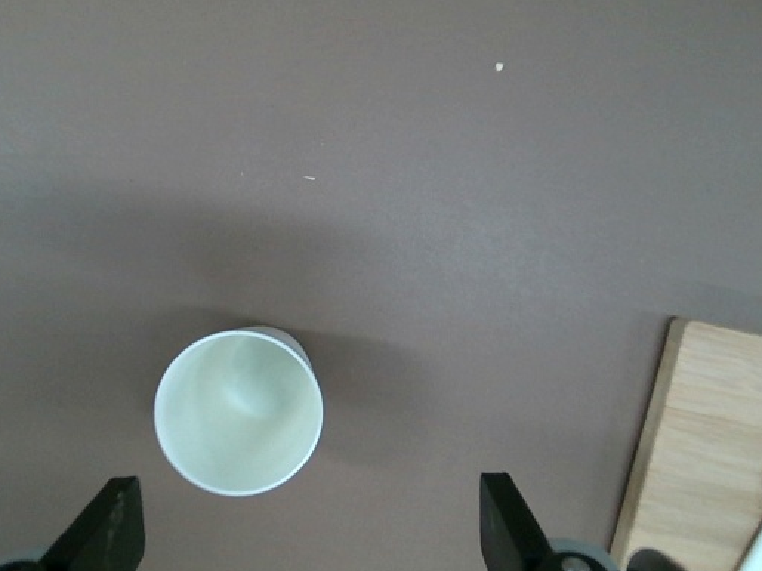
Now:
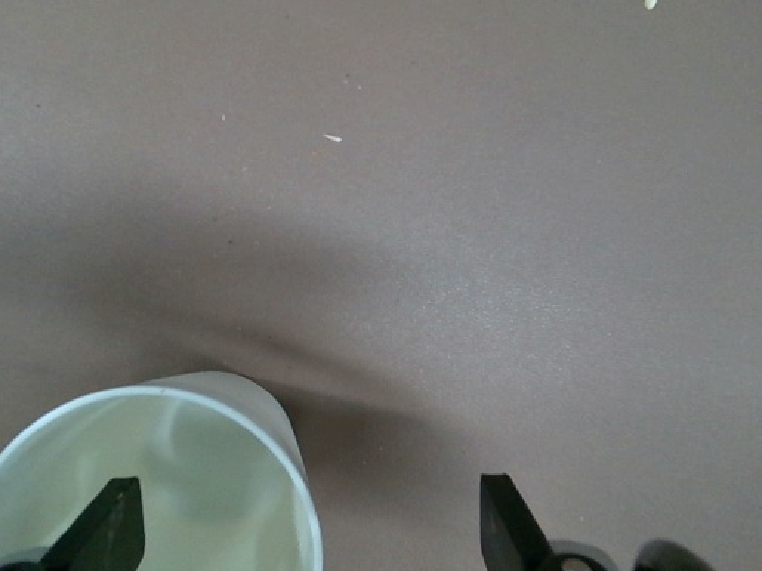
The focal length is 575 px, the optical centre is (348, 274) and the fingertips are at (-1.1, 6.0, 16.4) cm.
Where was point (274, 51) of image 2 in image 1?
[267, 129]
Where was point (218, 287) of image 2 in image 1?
[252, 271]
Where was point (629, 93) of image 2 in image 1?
[492, 125]
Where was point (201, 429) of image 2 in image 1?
[255, 357]
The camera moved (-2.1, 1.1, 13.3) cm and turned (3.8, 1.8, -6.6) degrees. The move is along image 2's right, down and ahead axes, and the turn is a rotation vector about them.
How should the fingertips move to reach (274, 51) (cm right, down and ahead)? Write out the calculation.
Same point in image 1: (267, 129)
Lens distortion: small
With the camera's turn undone = (267, 129) rotated by (-3.8, -1.8, 6.6) degrees = (265, 159)
Shift in y = 159 - 51 = 108 px
Pixels from centre = 159 - 274 = -115 px
Depth = (focal length · move down - pixels from centre · move ahead) / shift = (575 · 1.1 - (-115) · 13.3) / 108 = (632.5 - (-1529.5)) / 108 = 2162 / 108 = 20.0 cm
Right of the camera = (x - centre x) · depth / focal length = (274 - 348) · 20.0 / 575 = -2.6 cm
Down from the camera = (y - centre y) · depth / focal length = (51 - 274) · 20.0 / 575 = -7.8 cm
Offset = (right, down, depth) - fingertips = (-2.6, -7.8, 20.0) - (-1.1, 6.0, 16.4) = (-1.5, -13.8, 3.6) cm
Is that point where the fingertips would close? no
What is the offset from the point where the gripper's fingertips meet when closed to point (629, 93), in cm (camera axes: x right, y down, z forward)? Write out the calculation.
Same point in image 1: (492, 125)
Lens distortion: small
With the camera's turn undone = (492, 125) rotated by (-3.8, -1.8, 6.6) degrees = (485, 182)
Shift in x = 485 - 629 = -144 px
Pixels from centre = 485 - 348 = 137 px
Depth = (focal length · move right - pixels from centre · move ahead) / shift = (575 · (-2.1) - 137 · 13.3) / (-144) = (-1207.5 - 1822.1) / (-144) = -3029.6 / (-144) = 21.0 cm
Right of the camera ≈ 10.4 cm
Down from the camera ≈ -6.7 cm
Offset = (right, down, depth) - fingertips = (10.4, -6.7, 21.0) - (-1.1, 6.0, 16.4) = (11.5, -12.7, 4.6) cm
Is that point where the fingertips would close? no
